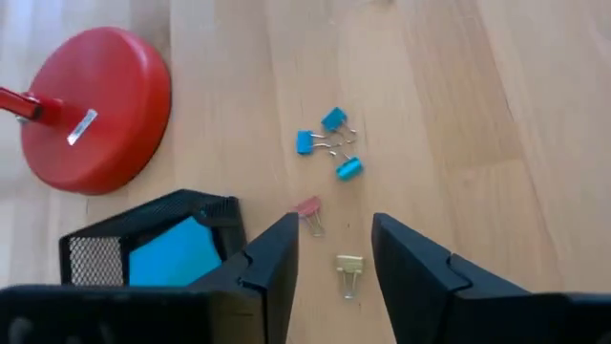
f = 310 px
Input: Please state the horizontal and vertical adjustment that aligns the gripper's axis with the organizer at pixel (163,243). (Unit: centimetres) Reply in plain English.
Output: The in-plane displacement from the gripper axis to the organizer at pixel (163,243) amounts to 11.5 cm to the left and 6.7 cm down.
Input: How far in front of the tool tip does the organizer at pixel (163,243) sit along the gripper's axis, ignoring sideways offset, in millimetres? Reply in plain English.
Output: Ignoring sideways offset, the organizer at pixel (163,243) is ahead of the fingertips along the gripper's pointing direction by 96 mm.
